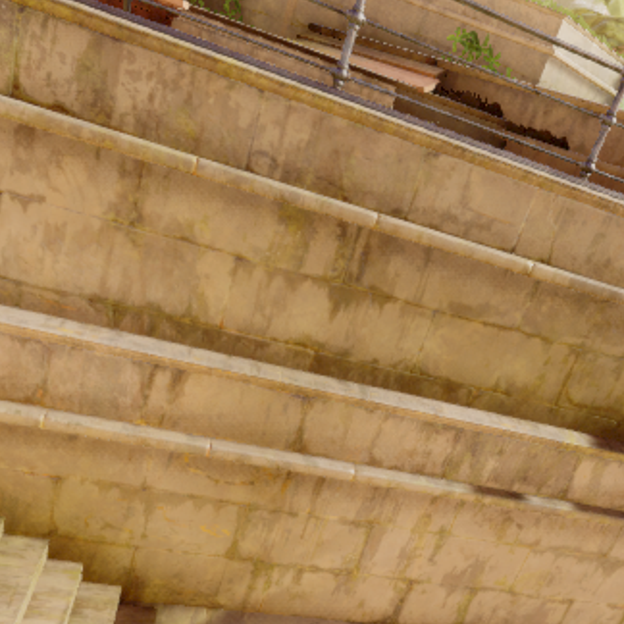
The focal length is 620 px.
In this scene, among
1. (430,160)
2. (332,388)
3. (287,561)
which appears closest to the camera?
(430,160)

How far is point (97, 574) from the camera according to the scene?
17.9 feet

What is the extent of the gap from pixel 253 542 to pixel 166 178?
321 centimetres

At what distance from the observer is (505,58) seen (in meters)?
10.7

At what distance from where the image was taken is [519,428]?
5.43 metres

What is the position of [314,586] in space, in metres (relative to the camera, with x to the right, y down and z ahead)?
(0.03, 2.70, 5.78)

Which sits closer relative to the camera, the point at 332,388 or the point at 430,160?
the point at 430,160

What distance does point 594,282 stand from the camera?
513 centimetres

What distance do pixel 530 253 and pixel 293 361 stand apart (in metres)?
2.18

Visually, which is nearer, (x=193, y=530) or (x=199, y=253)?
(x=199, y=253)

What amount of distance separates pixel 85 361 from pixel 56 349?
0.21 metres

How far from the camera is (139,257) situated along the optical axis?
4.79 meters

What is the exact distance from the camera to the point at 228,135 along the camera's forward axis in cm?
459

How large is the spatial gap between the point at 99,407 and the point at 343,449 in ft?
6.64

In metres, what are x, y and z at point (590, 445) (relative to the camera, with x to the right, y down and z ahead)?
(2.66, 1.28, 5.55)

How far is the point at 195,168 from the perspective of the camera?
4.51m

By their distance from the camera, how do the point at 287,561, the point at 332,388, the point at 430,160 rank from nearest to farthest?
the point at 430,160
the point at 332,388
the point at 287,561

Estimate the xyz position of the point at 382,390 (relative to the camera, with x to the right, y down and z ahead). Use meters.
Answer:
(0.63, 0.70, 5.33)

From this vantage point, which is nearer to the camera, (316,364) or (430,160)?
(430,160)

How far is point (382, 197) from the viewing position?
4832 millimetres

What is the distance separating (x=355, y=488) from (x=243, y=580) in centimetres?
142

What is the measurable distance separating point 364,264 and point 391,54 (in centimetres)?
633

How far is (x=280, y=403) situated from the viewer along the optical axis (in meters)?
5.09
